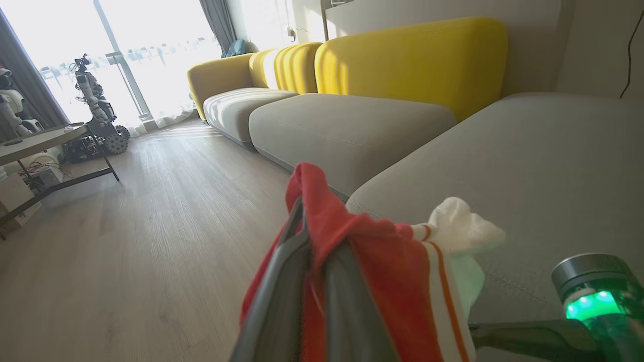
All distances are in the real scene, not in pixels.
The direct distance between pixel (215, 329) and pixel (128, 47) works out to 3.69 m.
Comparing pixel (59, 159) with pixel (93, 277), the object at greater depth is pixel (59, 159).
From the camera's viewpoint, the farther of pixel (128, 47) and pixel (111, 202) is pixel (128, 47).
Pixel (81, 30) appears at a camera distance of 2.68 m.
